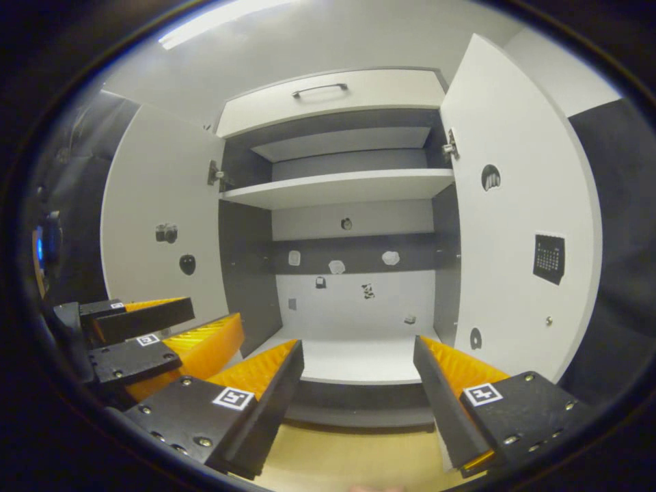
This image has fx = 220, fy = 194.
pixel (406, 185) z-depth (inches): 16.3
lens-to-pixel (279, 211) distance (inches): 26.6
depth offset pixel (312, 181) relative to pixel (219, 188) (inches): -2.3
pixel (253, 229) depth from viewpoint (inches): 22.7
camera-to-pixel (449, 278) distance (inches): 17.6
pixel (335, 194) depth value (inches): 19.0
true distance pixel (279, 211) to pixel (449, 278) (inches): 20.9
